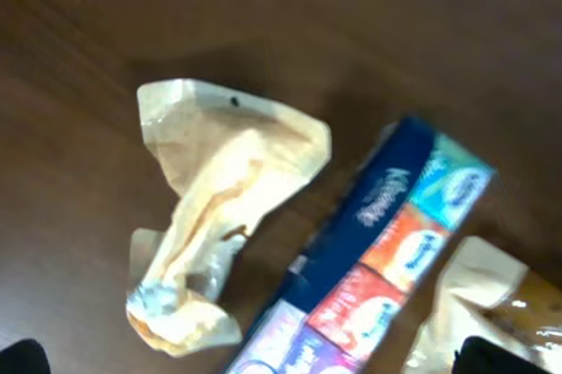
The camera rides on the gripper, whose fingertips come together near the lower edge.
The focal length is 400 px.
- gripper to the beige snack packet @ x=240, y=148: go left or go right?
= left
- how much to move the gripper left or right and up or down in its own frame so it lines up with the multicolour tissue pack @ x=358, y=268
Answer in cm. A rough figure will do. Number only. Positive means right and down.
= +6, +7
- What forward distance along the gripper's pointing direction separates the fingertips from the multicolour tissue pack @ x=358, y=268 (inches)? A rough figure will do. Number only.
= 6
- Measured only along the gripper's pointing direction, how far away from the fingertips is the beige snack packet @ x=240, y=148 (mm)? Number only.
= 181
